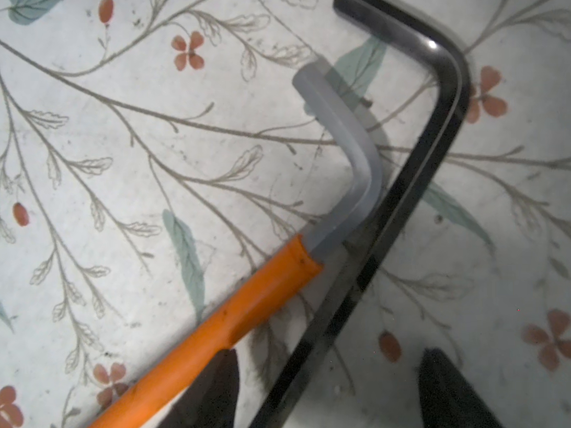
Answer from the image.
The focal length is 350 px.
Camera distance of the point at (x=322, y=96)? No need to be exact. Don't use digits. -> Ninety millimetres.
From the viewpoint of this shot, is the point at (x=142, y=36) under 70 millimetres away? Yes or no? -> No.
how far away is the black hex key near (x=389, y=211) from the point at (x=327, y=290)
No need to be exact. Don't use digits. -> Twenty-eight millimetres.
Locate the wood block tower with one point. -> Not in frame.
